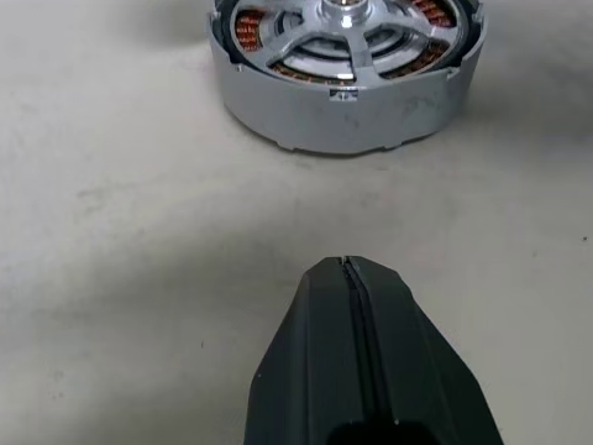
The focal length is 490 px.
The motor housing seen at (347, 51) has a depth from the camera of 16.0cm.
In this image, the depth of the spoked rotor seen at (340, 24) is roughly 16.9cm.
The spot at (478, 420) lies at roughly 6.1cm from the camera.
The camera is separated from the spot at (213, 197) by 15.3cm.
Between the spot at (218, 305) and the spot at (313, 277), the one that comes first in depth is the spot at (313, 277).
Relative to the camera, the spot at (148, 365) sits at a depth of 11.8cm.
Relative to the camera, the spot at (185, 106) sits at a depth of 18.2cm.
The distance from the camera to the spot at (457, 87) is 15.6cm.
